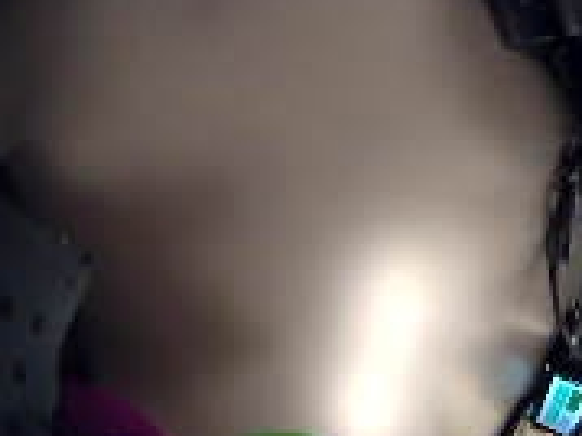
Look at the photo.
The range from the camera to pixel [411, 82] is 3.6 inches.
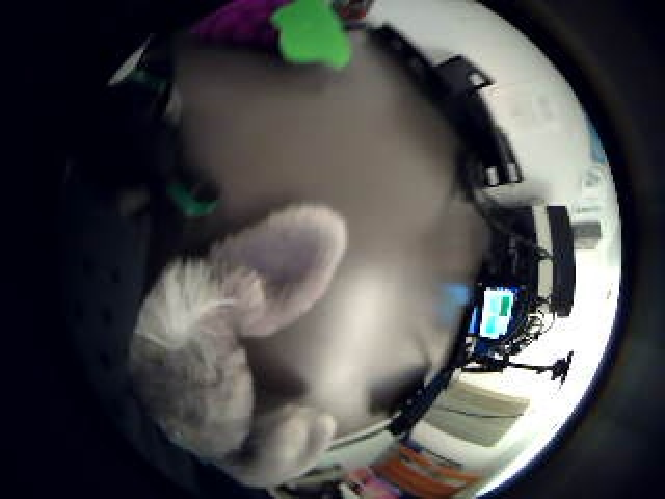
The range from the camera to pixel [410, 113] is 5.8 inches.
